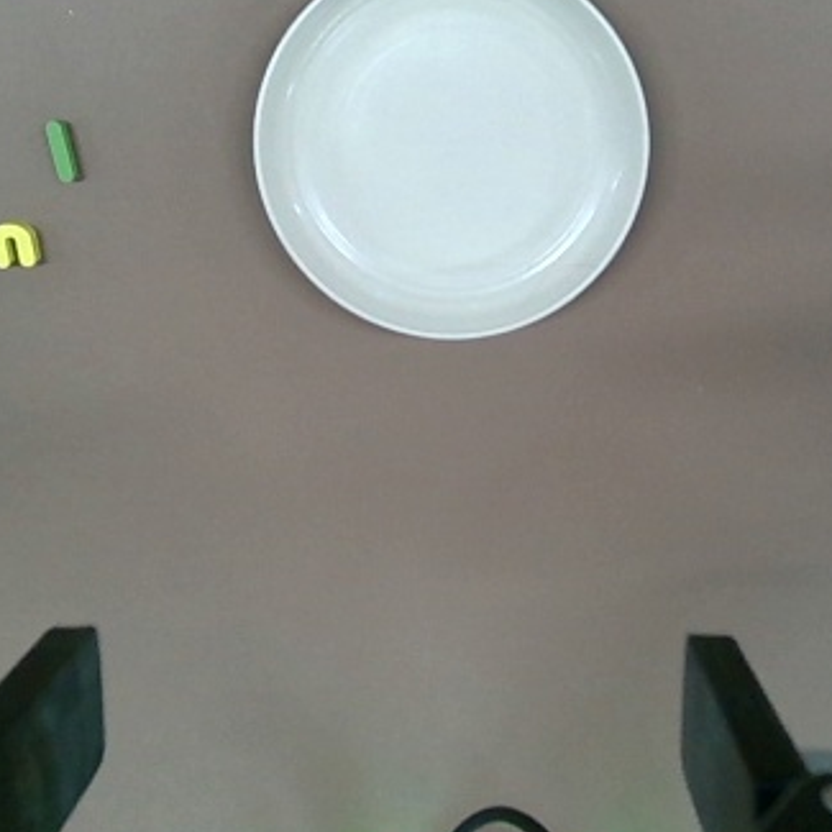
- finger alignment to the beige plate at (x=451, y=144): right by 0.6 cm; up by 9.7 cm
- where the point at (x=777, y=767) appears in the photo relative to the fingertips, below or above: below
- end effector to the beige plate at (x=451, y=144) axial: 36.8 cm
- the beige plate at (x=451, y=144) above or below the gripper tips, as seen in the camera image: above
